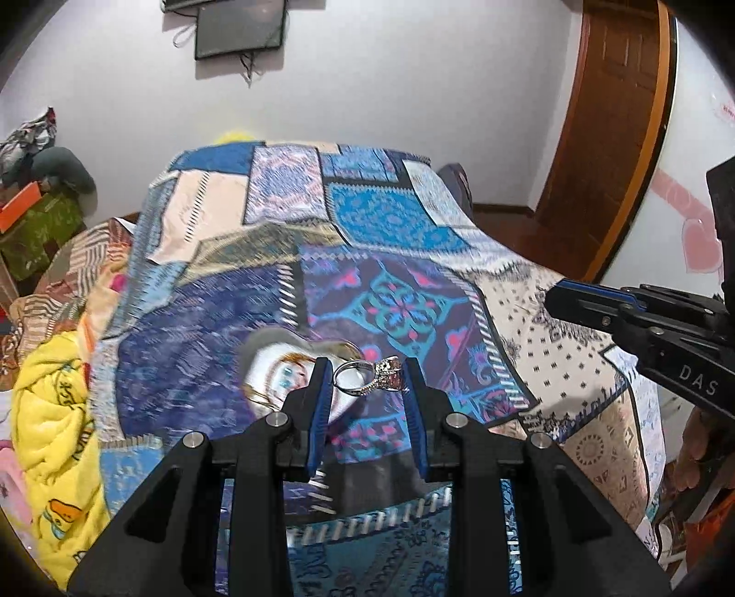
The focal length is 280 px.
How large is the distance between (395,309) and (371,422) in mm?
115

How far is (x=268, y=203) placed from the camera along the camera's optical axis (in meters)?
0.534

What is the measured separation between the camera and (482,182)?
172.7cm

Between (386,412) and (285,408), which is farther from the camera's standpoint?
(386,412)

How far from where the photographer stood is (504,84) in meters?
1.224

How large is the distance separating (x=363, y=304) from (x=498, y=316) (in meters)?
0.158

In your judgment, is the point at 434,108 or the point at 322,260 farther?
the point at 434,108

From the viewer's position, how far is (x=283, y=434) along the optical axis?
0.234 ft

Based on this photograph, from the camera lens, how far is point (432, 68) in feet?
3.613

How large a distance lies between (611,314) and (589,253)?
1.960m

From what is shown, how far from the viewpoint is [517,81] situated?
1215 millimetres

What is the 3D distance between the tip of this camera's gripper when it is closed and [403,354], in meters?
0.134

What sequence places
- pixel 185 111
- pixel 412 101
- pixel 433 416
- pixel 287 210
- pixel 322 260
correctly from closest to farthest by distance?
pixel 433 416, pixel 322 260, pixel 287 210, pixel 185 111, pixel 412 101

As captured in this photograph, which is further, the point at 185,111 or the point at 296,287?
the point at 185,111

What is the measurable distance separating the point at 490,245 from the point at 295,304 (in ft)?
1.450

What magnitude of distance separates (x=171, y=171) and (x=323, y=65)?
0.969 meters

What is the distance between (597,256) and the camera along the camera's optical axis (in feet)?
3.049

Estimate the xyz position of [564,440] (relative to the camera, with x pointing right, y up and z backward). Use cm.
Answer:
(17.7, -13.1, -18.5)

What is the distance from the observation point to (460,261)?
0.432 meters

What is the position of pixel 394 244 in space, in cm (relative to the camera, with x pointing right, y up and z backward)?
(4.3, 8.7, -46.9)

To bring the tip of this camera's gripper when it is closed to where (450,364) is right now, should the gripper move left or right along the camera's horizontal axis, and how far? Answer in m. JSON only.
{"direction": "right", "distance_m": 0.080}

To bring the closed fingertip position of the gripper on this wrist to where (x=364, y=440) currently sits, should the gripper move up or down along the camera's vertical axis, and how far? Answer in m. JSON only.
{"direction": "down", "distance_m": 0.077}

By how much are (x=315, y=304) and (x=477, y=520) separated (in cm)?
24.5

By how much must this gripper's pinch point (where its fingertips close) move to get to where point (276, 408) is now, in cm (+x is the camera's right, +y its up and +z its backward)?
(-6.5, -4.4, -5.1)

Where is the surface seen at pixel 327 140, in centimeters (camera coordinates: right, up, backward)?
(-21.1, 79.4, -127.5)

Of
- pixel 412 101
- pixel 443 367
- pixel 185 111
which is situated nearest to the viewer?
pixel 443 367

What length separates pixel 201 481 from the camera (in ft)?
0.167
